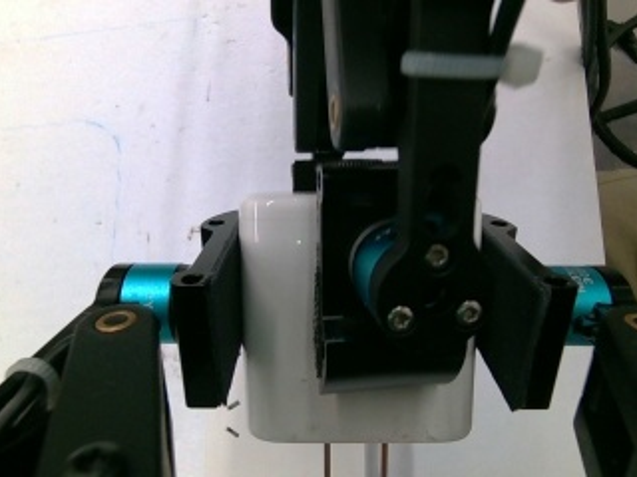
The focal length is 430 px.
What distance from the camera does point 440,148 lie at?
62 mm

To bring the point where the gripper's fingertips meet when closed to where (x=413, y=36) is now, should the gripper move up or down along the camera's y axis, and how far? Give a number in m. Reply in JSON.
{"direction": "up", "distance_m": 0.038}

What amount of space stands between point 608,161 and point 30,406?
3.211ft

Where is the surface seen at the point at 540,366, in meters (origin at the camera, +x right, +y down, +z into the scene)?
(0.036, 0.021, 0.071)

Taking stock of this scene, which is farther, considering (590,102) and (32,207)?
(32,207)

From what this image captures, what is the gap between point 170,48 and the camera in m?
0.307

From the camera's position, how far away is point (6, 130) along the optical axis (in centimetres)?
31.8

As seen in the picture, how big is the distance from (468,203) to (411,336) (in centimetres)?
2.2

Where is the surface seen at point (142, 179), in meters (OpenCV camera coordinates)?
(-0.120, -0.040, 0.293)

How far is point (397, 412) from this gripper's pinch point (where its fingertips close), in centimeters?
4.0

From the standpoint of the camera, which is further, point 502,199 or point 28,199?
point 28,199

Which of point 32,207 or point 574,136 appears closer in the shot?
point 574,136

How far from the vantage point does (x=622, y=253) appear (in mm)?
353

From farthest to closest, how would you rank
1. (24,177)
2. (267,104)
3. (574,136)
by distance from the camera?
(24,177)
(267,104)
(574,136)

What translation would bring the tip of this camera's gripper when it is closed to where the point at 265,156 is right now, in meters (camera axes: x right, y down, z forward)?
(-0.043, -0.061, 0.168)

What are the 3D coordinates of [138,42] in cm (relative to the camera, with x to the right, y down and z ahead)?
(-13.1, -14.3, 31.2)

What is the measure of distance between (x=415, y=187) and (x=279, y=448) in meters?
0.203

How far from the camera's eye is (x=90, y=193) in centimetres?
29.8

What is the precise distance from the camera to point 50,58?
0.322 metres

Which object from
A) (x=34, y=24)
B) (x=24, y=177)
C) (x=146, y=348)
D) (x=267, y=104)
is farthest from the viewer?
(x=34, y=24)

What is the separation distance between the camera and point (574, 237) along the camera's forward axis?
245 millimetres

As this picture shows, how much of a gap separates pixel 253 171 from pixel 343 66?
210 mm

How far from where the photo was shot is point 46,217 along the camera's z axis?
30.1 cm

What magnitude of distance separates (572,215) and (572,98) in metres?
0.072

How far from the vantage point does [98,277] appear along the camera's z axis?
287 millimetres

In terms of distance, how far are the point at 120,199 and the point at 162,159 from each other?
40 mm

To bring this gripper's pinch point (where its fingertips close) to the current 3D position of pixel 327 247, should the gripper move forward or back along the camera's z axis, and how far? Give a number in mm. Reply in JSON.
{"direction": "back", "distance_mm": 44}
